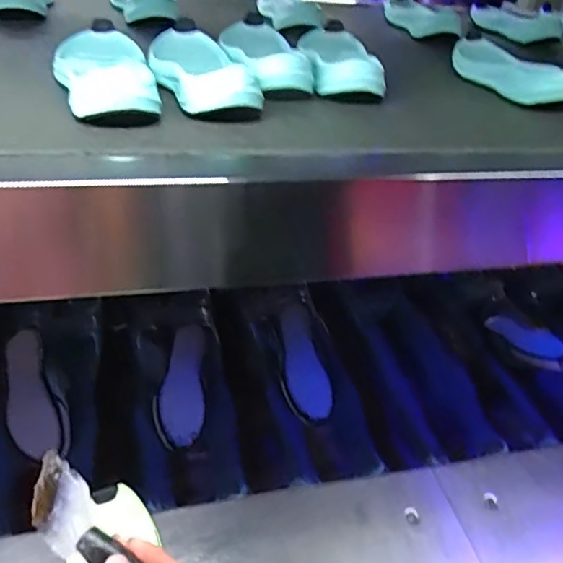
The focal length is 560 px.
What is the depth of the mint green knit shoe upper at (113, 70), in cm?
52.7
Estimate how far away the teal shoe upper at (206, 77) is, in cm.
56.1
